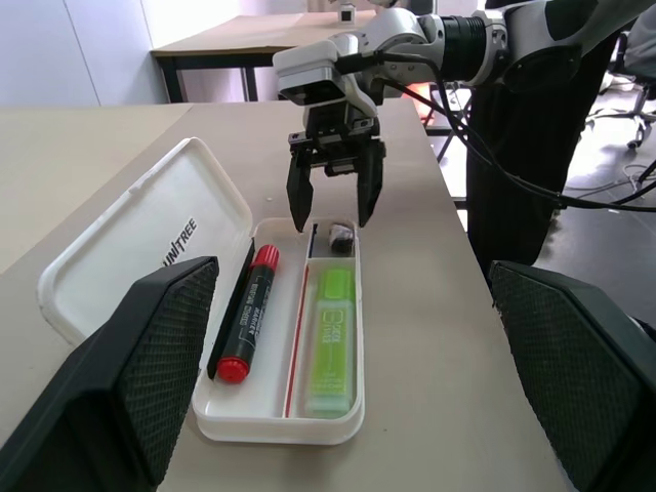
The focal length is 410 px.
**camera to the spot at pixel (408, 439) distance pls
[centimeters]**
Approx. 19.8 cm

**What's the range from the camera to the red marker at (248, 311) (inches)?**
Approx. 10.3 in

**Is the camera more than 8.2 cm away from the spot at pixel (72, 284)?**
Yes

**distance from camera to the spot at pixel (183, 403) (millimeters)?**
Approx. 79 mm

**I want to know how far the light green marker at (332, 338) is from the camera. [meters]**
Approx. 0.246 m

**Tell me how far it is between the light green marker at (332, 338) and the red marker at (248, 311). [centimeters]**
Approx. 5.8 cm

